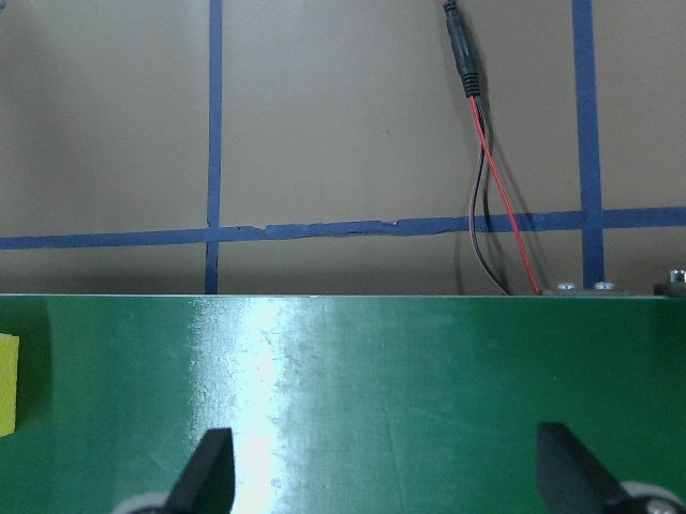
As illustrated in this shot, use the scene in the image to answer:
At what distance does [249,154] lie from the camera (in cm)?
33.5

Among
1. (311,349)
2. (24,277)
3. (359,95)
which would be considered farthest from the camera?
(24,277)

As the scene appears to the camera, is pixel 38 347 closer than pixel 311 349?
No

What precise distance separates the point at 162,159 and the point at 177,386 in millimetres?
175

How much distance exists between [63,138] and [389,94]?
0.879ft

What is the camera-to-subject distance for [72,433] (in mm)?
287

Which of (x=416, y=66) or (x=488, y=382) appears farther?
(x=416, y=66)

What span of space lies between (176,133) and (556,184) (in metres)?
0.26

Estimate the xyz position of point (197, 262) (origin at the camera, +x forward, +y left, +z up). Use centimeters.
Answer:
(34.5, 10.4, -0.5)

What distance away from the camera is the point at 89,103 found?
0.39 m

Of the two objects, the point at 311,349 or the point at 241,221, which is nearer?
the point at 311,349

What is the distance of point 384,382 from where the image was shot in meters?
0.23

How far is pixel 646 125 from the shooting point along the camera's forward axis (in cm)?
25.4

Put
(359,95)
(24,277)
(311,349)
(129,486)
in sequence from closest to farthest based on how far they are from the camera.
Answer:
(311,349), (129,486), (359,95), (24,277)

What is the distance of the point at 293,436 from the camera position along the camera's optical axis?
0.791ft

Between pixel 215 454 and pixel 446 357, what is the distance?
0.389 ft

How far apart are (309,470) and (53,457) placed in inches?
6.49

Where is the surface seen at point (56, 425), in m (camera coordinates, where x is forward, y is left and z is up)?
(0.291, 0.172, -0.100)

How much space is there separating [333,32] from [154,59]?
0.14 metres

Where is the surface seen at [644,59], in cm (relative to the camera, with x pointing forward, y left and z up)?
(25.7, -15.5, 10.3)

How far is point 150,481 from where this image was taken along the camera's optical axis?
26.7cm

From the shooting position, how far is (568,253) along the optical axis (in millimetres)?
264

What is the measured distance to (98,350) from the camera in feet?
0.93
